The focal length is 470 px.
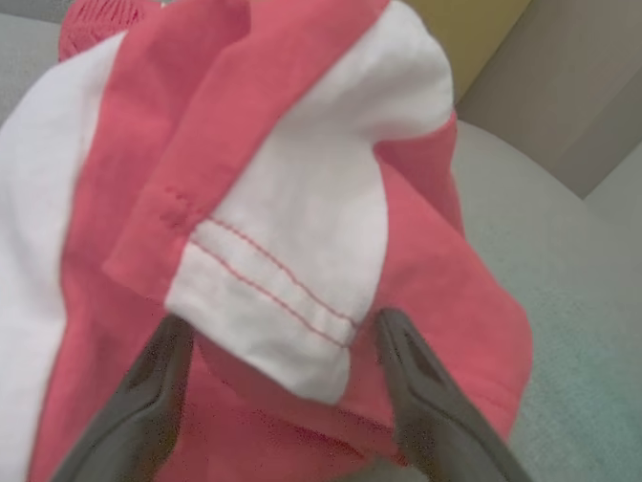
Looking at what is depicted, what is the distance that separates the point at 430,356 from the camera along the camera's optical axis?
88 mm

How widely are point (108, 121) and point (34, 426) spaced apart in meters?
0.069

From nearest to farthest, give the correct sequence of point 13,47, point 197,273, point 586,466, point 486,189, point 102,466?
point 102,466
point 197,273
point 586,466
point 13,47
point 486,189

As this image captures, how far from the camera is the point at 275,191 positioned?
3.67 inches

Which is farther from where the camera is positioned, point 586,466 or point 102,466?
point 586,466

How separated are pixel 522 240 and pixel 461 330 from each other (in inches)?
10.72

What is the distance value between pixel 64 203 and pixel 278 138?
0.162 feet

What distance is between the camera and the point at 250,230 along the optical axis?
0.088 meters

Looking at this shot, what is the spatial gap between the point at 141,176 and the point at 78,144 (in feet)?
0.061

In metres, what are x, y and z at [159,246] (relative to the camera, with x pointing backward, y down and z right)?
(-0.083, 0.001, -0.029)

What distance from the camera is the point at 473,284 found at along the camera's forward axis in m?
0.120

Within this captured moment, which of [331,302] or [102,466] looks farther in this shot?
[331,302]

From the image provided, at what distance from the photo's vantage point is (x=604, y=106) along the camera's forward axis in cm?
66.2

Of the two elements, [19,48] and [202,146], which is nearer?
[202,146]

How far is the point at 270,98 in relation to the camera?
9.6cm

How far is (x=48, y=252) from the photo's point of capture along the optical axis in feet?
0.312

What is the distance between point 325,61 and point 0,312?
86 mm

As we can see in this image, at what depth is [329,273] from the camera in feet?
0.315

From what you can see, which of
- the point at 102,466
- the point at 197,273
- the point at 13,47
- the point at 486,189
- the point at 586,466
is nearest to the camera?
the point at 102,466

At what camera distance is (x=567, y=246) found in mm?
413

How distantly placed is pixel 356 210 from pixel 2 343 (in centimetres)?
7.9

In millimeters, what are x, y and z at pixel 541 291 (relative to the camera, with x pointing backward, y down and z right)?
(-309, 33, 141)

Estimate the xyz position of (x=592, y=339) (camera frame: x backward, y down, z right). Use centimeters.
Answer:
(-30.1, 6.2, 17.0)
